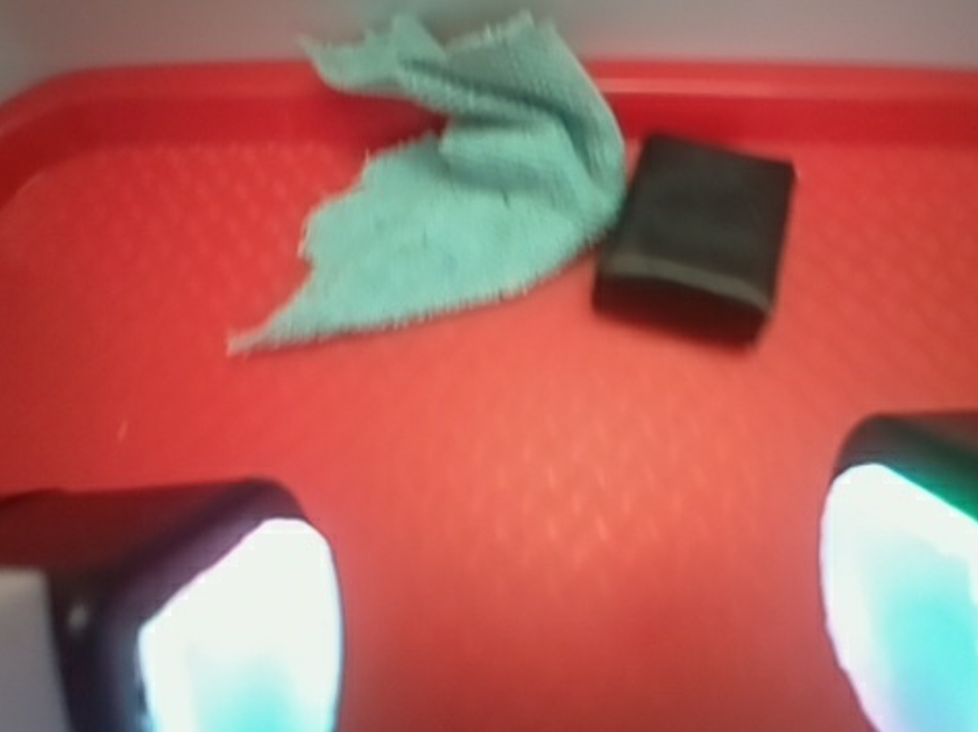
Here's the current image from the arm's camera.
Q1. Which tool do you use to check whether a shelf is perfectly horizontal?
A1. A spirit level

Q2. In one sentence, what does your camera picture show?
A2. It shows a frayed teal cloth and a black block on a red tray, with my gripper's fingers at the lower edges.

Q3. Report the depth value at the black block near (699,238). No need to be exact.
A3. 163 mm or so.

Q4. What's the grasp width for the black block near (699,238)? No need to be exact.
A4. That'd be about 39 mm.

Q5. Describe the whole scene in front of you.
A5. I'm looking down at a red tray with a textured surface and a raised rim. A crumpled teal cloth with frayed edges lies near the back, with a black rectangular block just to its right. My two gripper fingers, with bright, shiny tips, show at the lower left and right.

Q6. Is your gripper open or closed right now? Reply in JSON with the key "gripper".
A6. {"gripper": "open"}

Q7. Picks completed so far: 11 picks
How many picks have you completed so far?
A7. I have completed 11 picks so far.

